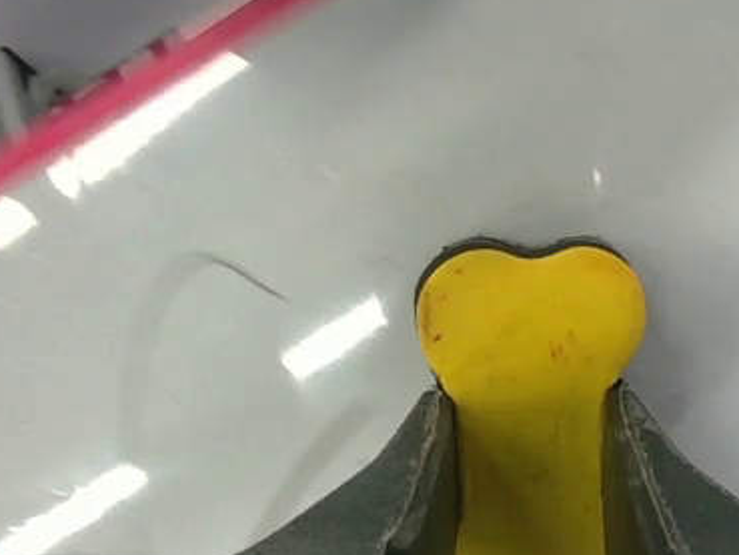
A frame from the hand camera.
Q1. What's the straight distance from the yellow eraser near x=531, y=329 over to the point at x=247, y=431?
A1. ~6.8 centimetres.

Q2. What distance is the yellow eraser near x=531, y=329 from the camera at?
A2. ~13.5 centimetres.

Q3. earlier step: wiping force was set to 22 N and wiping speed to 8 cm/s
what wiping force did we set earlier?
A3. the wiping force was set to 22 N.

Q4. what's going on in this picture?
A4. a gripper is holding a yellow eraser with a dark pad against a shiny white surface that has a dark curved mark and a pinkish-red edge in the corner.

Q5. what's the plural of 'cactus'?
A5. it's 'cacti', though 'cactuses' is fine too.

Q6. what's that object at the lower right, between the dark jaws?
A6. a yellow eraser

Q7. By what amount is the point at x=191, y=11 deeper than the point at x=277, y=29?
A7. ~38.1 centimetres.

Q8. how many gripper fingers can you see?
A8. two

